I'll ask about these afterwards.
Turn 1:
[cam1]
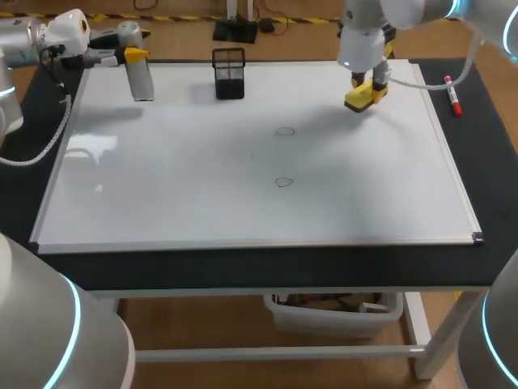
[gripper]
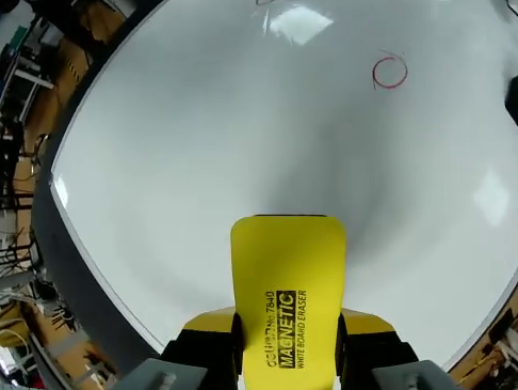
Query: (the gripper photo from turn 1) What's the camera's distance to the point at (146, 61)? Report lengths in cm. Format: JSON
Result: {"value_cm": 21.0}
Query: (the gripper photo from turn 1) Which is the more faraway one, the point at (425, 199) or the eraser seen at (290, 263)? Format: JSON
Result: {"value": "point at (425, 199)"}
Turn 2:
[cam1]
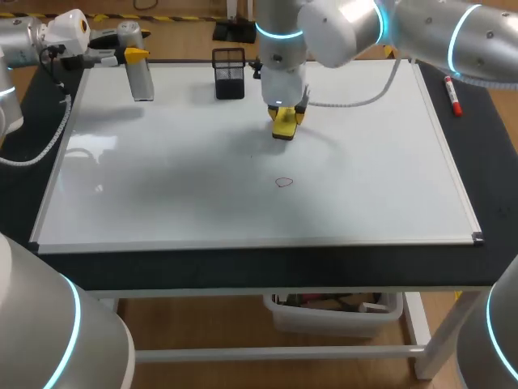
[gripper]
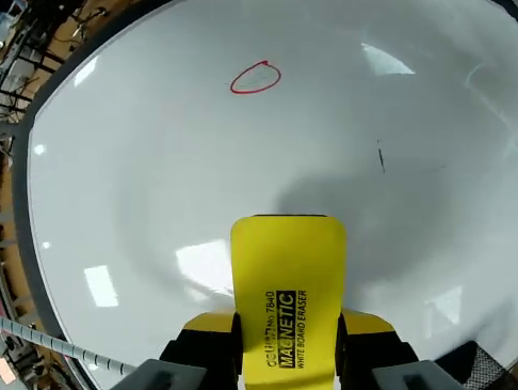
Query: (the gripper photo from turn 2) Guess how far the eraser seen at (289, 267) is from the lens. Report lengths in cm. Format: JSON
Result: {"value_cm": 8.3}
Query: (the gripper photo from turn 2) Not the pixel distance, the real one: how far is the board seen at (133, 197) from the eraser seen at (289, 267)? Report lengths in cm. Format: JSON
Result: {"value_cm": 14.6}
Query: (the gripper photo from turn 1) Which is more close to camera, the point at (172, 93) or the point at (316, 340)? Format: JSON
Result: {"value": "point at (316, 340)"}
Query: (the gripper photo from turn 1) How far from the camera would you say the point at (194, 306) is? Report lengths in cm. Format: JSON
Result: {"value_cm": 18.4}
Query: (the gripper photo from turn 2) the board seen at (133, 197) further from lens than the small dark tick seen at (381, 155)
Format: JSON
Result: {"value": true}
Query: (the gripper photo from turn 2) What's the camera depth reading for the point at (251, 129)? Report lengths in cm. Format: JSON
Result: {"value_cm": 15.2}
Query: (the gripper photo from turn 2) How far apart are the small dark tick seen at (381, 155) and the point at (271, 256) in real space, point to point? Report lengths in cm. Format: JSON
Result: {"value_cm": 10.7}
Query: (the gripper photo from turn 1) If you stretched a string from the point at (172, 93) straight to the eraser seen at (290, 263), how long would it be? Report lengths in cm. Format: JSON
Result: {"value_cm": 19.8}
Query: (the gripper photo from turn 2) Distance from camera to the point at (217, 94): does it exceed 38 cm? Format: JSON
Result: {"value": false}
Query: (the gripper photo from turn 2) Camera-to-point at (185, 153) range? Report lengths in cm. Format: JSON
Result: {"value_cm": 16.0}
